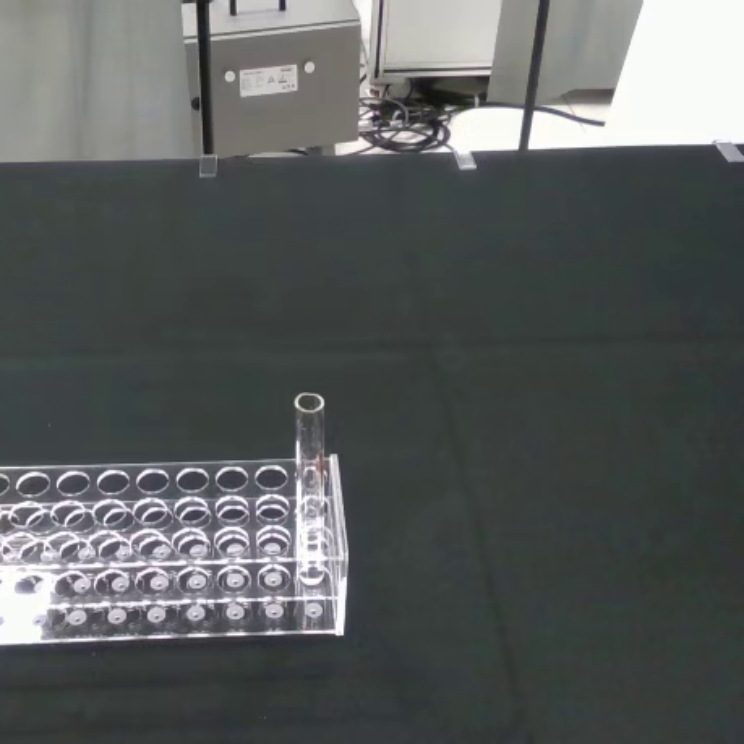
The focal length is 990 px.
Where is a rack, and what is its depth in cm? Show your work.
Position in the image: (125, 553)
Edge pixels: (116, 468), (122, 639)
Span in pixels = √((122 − 116)² + (639 − 468)²) = 171 px
Physical span ≈ 10.3 cm
Depth = focal length × physical span ÷ span in pixels = 990 × 10.3 ÷ 171 = 59.6 cm
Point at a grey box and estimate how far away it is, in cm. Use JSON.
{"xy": [277, 73], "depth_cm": 178.6}
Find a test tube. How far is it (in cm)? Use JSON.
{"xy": [310, 440], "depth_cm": 54.5}
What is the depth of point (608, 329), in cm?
82.9
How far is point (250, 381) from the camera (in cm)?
77.5
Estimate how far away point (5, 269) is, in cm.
89.4
